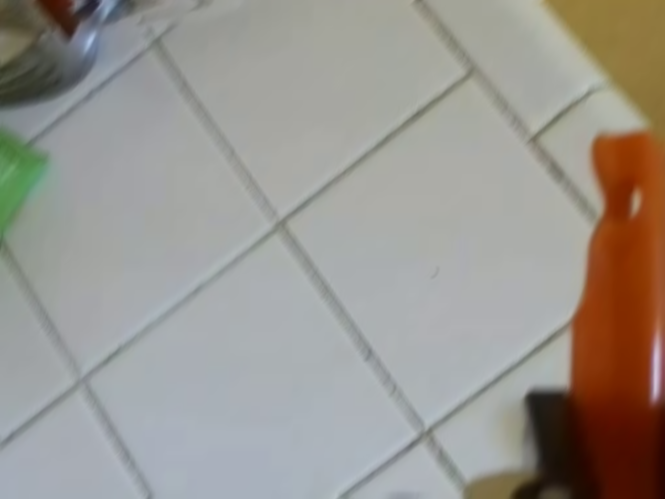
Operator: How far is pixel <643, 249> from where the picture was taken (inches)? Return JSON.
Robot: {"estimate_in": 6.1}
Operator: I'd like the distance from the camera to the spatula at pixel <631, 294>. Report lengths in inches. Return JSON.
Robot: {"estimate_in": 6.1}
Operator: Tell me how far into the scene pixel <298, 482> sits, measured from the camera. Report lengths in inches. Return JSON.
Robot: {"estimate_in": 15.5}
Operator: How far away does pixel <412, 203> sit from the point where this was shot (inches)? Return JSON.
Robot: {"estimate_in": 16.1}
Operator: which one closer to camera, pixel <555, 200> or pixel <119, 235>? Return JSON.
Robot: {"estimate": "pixel <555, 200>"}
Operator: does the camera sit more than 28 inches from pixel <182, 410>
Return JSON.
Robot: {"estimate": false}
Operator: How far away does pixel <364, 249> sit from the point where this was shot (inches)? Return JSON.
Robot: {"estimate_in": 16.2}
